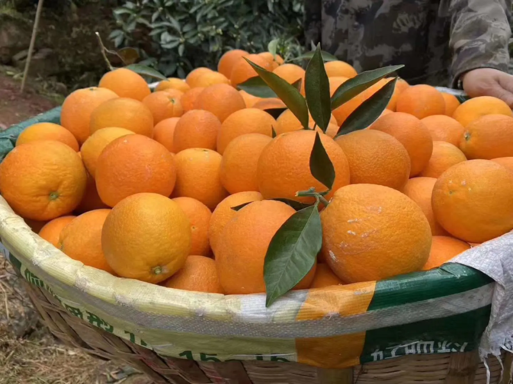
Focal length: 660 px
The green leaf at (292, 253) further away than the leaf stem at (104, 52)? no
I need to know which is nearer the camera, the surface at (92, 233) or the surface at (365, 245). the surface at (365, 245)
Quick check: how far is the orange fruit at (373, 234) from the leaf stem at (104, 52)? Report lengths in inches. 24.3 in
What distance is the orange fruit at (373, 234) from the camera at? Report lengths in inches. 18.7 in
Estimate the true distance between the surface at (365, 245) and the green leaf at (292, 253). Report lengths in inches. 2.2 in
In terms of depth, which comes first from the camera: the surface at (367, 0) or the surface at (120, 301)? the surface at (120, 301)
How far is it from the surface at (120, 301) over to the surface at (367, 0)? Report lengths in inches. 33.2 in
